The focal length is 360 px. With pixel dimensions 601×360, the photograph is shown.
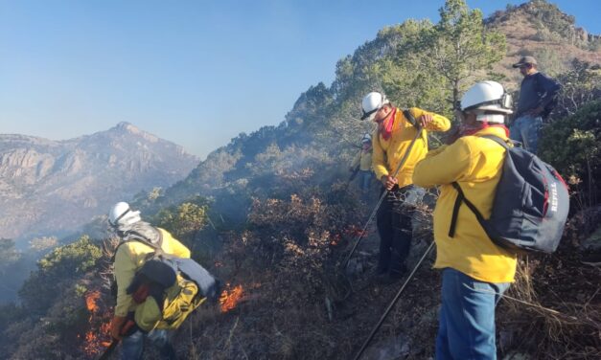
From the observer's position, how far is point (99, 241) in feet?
70.7

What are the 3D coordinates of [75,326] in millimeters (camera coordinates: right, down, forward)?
(-6142, 3986, 9883)

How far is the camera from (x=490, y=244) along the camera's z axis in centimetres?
223

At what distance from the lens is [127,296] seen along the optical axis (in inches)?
166

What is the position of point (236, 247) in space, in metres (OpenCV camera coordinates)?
(-1.57, 1.65, 8.87)

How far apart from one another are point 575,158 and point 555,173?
3.21 m

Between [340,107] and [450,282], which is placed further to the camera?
[340,107]

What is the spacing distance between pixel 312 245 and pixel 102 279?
10224 mm

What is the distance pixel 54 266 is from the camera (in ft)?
65.6

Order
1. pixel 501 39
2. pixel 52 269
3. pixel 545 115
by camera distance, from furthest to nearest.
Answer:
pixel 52 269
pixel 501 39
pixel 545 115

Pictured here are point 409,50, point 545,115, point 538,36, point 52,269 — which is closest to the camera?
point 545,115

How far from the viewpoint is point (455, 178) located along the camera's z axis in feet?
7.39

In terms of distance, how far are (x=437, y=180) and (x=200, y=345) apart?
5410 mm

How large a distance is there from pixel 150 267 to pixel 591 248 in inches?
175

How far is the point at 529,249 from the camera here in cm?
212

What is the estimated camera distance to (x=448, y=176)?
2273mm

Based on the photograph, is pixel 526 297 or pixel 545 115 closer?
pixel 526 297

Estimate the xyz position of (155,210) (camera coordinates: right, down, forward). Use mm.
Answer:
(-16696, 3483, 41812)

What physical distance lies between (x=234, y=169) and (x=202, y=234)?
171 ft

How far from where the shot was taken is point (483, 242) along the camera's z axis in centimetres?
224

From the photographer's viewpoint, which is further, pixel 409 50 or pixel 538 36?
pixel 538 36

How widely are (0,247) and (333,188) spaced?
57893mm

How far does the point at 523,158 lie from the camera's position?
2.12m
